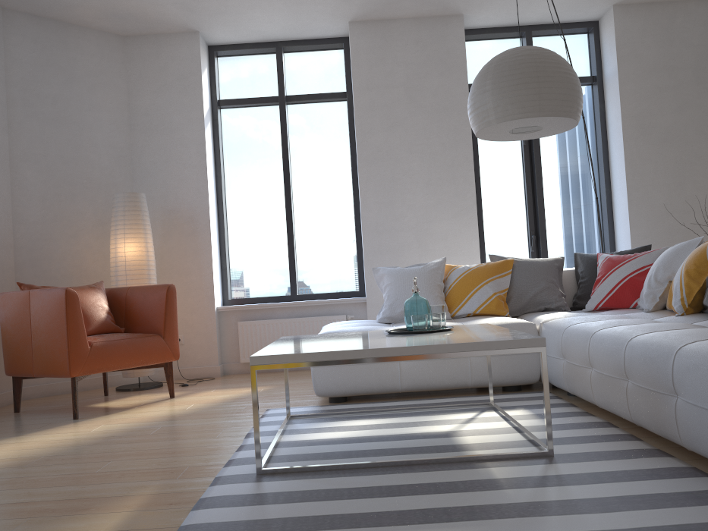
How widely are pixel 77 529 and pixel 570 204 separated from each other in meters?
5.30

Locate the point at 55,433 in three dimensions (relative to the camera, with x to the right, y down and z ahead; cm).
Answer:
(-161, 90, 361)

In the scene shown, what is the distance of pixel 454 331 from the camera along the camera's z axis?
3.12 metres

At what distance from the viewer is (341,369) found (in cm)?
391

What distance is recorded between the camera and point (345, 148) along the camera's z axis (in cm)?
629

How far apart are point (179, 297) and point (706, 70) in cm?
495

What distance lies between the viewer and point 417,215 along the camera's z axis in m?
5.80

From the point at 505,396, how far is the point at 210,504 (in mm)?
2116

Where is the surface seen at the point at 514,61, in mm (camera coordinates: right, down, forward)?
(804, -1027, 3388)

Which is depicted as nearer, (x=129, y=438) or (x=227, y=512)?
(x=227, y=512)

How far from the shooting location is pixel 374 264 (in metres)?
5.79

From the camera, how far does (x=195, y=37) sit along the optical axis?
587 cm

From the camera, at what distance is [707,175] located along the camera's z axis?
229 inches

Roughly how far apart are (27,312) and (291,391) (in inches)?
69.3

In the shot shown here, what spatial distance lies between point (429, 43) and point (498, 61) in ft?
8.39

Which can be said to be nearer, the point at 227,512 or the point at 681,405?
the point at 227,512

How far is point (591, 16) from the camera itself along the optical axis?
20.0 ft

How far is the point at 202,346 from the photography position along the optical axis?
5.76 m

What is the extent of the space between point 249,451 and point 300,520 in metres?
0.95

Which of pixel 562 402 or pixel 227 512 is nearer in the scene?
pixel 227 512

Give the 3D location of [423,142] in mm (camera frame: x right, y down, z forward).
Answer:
(603, -1059, 5823)

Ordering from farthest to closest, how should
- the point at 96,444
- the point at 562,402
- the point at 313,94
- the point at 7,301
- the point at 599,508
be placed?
the point at 313,94 → the point at 7,301 → the point at 562,402 → the point at 96,444 → the point at 599,508

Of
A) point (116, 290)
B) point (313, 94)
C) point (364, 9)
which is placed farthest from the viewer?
point (313, 94)
